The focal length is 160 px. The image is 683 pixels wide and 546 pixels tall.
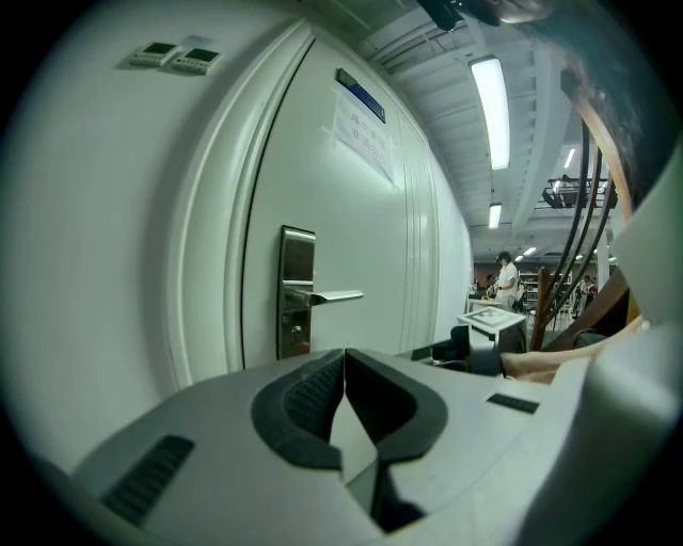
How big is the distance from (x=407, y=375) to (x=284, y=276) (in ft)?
0.816

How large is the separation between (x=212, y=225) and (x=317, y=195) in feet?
0.702

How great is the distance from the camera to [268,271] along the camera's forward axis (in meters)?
0.262

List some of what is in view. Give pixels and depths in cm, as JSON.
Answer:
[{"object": "lock plate", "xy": [297, 287], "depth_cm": 29.0}]

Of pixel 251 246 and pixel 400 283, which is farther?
pixel 400 283

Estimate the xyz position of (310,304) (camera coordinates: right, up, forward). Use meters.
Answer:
(-0.054, -0.052, 0.254)

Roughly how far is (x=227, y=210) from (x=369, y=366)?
270mm

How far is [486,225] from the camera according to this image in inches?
122.83

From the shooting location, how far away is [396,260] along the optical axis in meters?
0.562

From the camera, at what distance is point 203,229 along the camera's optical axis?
177 mm

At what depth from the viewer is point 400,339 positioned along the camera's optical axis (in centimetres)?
61.0

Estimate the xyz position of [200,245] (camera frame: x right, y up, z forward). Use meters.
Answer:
(-0.195, 0.036, 0.175)

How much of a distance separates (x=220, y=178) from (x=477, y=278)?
5.431m

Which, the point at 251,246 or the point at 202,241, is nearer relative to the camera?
the point at 202,241

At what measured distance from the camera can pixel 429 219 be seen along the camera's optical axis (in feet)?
2.750

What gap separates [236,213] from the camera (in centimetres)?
22.0

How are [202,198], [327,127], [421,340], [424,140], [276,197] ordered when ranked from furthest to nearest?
[424,140]
[421,340]
[327,127]
[276,197]
[202,198]

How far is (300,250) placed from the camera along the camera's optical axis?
0.294 metres
